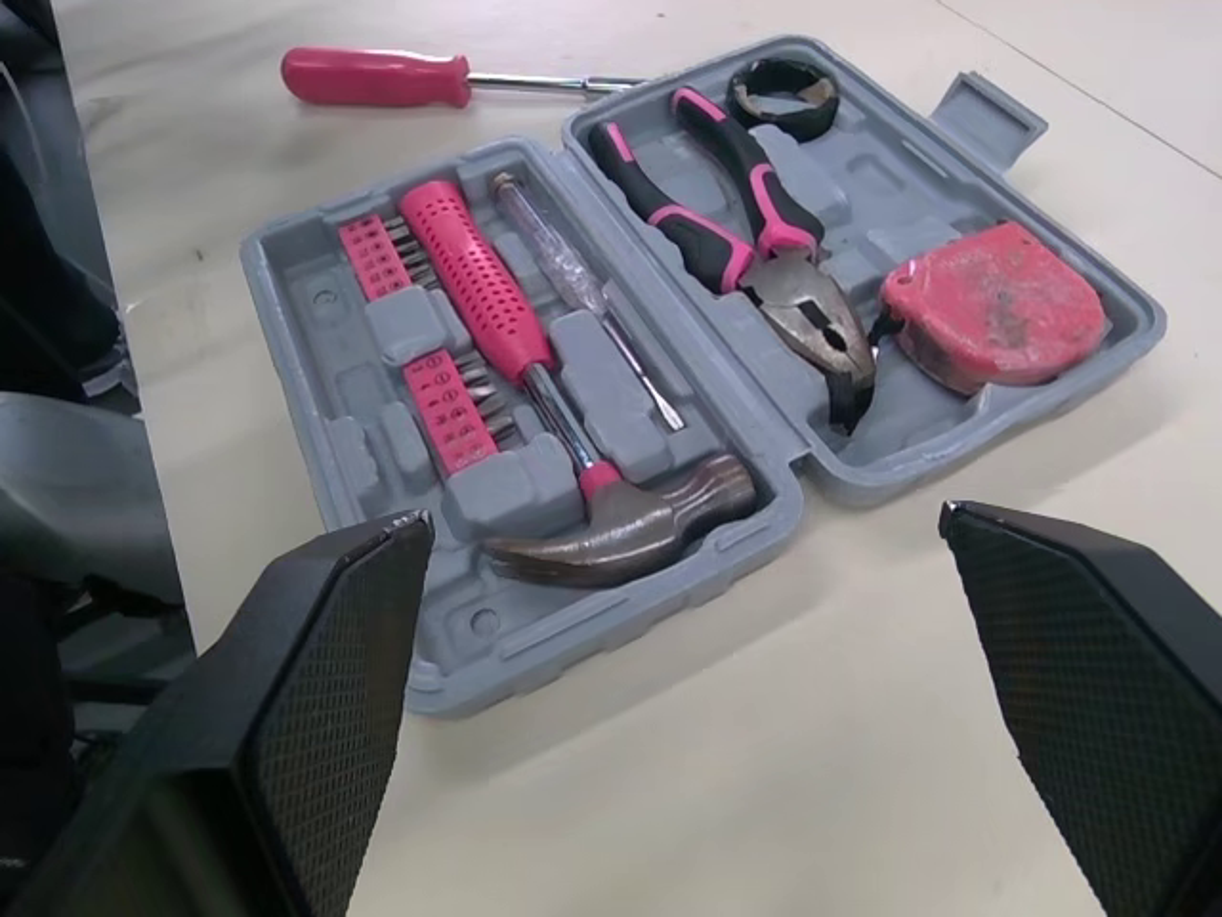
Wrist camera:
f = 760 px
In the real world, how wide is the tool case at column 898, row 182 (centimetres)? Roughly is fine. 25 centimetres
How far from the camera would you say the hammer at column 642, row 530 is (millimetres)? 203 millimetres
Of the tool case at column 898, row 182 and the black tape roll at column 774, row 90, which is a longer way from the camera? the black tape roll
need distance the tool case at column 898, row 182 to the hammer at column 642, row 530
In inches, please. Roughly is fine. 7 inches
